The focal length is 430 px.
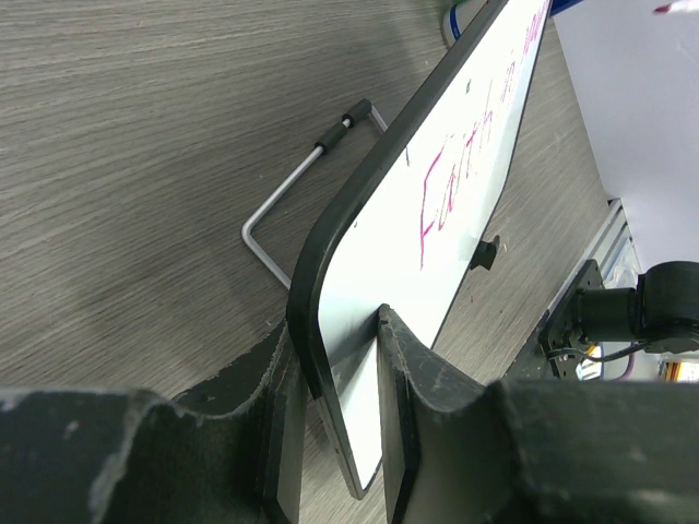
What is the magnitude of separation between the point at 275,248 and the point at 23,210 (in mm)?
119

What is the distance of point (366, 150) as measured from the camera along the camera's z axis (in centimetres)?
31.4

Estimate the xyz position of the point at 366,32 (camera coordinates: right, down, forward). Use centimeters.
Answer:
(1.2, -18.1, 33.2)

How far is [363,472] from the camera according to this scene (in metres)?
0.21

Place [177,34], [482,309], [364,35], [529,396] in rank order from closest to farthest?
[529,396]
[177,34]
[364,35]
[482,309]

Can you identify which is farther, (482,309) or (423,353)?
(482,309)

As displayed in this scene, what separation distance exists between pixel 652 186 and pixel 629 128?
0.324ft

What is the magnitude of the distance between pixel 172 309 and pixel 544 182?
470 millimetres

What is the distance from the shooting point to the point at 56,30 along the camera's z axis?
0.619 feet

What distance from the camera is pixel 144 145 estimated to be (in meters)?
0.21

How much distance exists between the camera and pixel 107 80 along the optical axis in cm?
20.0

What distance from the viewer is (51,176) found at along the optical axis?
0.591 ft

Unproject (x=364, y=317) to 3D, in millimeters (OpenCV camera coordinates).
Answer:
(4, 16, 128)

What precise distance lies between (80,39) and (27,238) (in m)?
0.10

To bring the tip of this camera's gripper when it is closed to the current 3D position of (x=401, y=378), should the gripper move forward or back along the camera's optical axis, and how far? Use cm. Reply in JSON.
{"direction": "back", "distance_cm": 6.4}

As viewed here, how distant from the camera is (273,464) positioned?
2.88 inches

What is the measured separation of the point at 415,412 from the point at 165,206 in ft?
0.61

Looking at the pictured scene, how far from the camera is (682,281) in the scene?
425mm

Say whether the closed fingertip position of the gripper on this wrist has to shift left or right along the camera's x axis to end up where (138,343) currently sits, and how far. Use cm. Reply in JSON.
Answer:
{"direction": "left", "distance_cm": 9.3}

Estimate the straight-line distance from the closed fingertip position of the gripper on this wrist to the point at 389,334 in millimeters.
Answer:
38

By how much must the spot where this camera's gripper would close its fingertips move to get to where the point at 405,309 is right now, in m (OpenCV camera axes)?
(0.026, 0.001, 0.029)

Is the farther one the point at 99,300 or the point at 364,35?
the point at 364,35

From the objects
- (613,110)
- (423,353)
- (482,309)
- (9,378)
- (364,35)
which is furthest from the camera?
(613,110)

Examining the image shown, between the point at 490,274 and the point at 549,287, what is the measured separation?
0.13m

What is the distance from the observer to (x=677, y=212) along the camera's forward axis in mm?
658

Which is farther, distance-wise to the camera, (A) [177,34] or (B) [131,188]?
(A) [177,34]

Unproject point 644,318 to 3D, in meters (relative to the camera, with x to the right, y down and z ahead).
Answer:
(0.304, 0.056, 0.439)
